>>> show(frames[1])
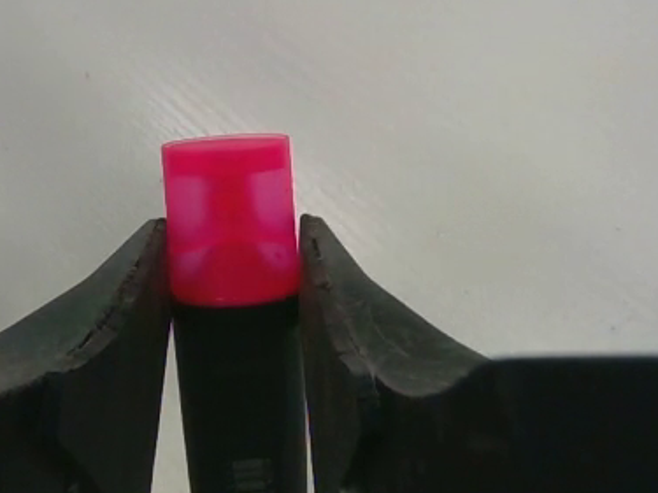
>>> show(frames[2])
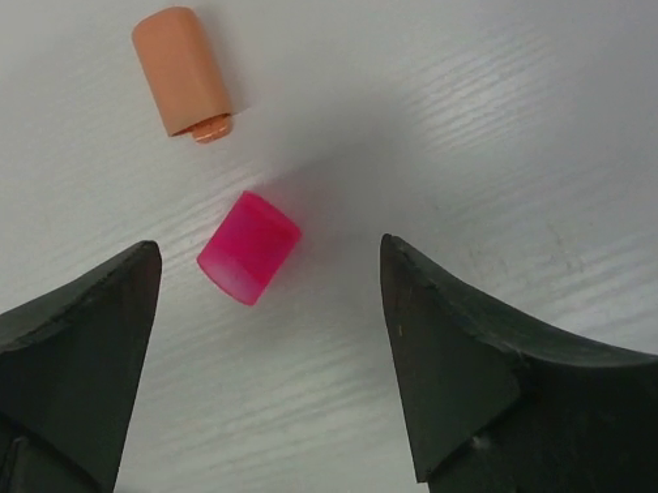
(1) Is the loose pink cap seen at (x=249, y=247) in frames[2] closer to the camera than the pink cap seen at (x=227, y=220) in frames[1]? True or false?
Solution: False
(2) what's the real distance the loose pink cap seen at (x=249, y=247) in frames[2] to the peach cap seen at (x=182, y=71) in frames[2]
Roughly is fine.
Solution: Approx. 6 centimetres
